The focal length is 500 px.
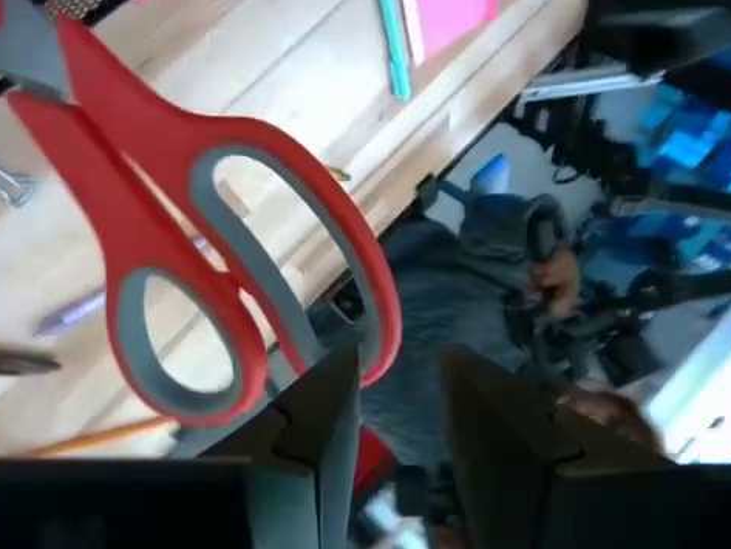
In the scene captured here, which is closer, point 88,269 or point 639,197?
point 88,269

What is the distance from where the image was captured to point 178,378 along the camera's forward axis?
1.435ft

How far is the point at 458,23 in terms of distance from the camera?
393 mm

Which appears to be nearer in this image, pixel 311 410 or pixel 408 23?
pixel 311 410

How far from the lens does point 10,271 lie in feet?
0.84

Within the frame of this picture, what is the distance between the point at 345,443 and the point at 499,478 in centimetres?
2.4

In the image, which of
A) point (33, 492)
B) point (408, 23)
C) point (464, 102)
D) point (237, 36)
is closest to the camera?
point (33, 492)

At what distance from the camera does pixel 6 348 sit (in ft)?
0.93

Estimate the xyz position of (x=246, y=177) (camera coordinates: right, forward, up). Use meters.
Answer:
(-0.082, 0.344, 0.067)

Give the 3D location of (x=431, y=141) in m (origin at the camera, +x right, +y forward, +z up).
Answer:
(0.067, 0.510, 0.135)

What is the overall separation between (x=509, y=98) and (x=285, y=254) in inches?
13.17

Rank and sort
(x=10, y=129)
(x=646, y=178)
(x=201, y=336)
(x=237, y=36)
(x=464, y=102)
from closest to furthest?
(x=10, y=129) < (x=237, y=36) < (x=201, y=336) < (x=464, y=102) < (x=646, y=178)

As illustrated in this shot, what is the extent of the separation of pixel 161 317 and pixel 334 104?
203mm

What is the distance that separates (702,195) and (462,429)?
82.1 cm

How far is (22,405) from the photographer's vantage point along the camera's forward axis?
0.32 m

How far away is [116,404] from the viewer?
0.40 m

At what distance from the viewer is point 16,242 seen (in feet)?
0.81

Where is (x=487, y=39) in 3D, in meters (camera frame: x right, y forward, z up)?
(0.113, 0.465, 0.217)

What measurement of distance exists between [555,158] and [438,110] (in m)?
0.46

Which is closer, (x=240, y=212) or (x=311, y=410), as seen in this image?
(x=311, y=410)

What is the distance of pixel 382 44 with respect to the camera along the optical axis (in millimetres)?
361

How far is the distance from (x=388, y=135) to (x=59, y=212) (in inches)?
10.85

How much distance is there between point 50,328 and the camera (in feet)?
0.97
